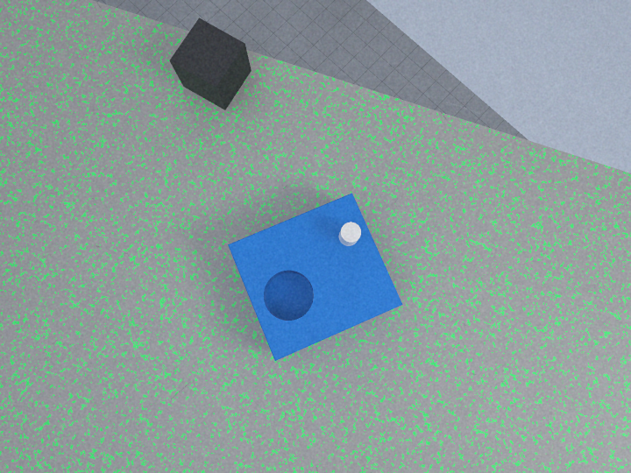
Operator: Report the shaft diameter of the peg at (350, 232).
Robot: 0.011 metres
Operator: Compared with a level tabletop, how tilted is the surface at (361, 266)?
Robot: 0 deg
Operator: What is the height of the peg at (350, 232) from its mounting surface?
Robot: 0.015 metres
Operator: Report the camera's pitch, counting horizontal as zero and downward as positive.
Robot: 81 deg
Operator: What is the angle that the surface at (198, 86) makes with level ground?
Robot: 90 deg
